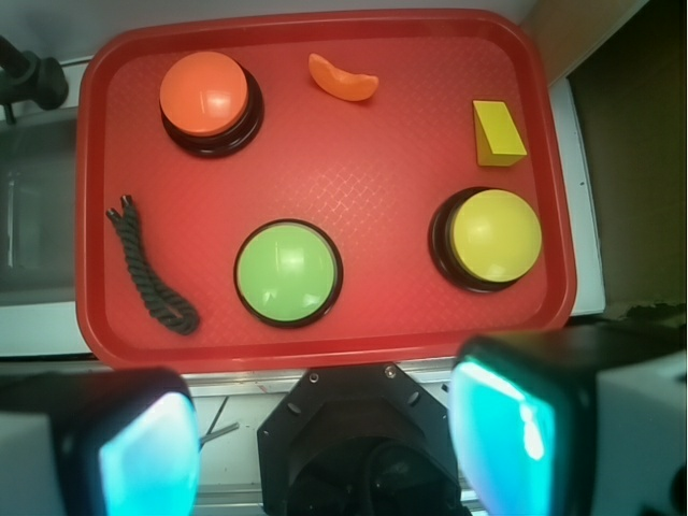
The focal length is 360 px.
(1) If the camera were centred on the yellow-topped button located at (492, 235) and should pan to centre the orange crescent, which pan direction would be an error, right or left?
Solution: right
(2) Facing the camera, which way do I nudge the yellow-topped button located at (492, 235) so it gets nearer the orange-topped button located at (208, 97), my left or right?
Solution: right
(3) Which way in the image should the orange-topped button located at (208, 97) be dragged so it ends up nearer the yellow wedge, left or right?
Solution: right
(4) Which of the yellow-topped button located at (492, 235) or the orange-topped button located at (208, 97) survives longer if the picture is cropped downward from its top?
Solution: the yellow-topped button
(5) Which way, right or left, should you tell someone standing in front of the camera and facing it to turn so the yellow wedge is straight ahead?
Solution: left
